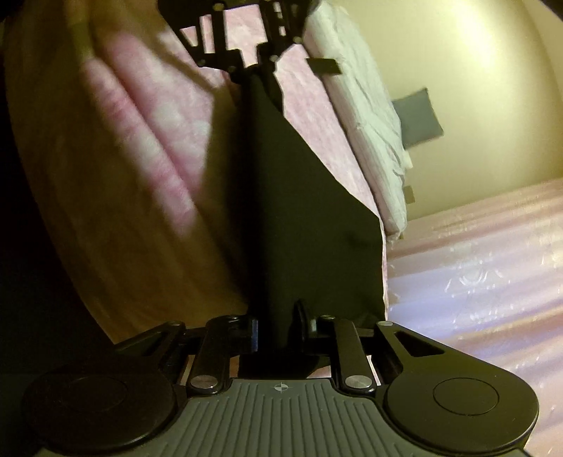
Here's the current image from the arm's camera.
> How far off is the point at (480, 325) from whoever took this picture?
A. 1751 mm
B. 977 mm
B.
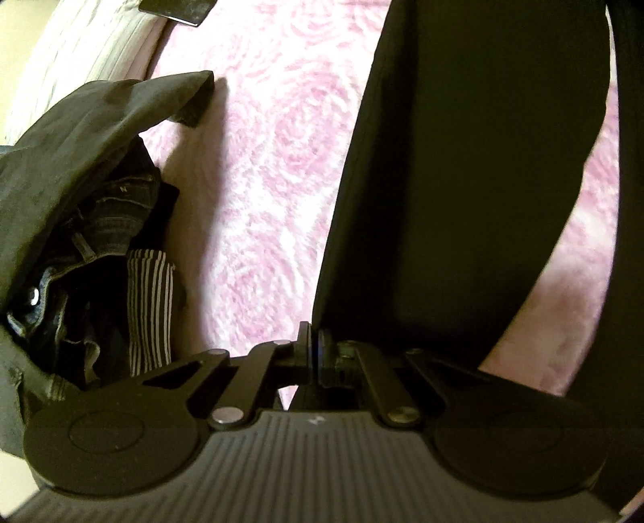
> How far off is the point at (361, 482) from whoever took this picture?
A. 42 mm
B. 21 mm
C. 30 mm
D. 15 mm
A.
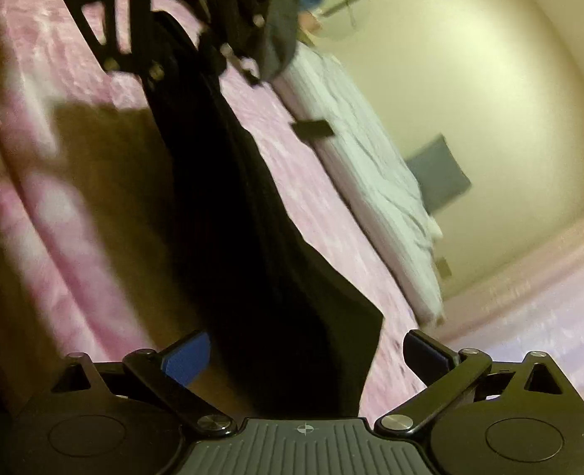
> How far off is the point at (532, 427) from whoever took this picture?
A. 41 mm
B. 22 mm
A.
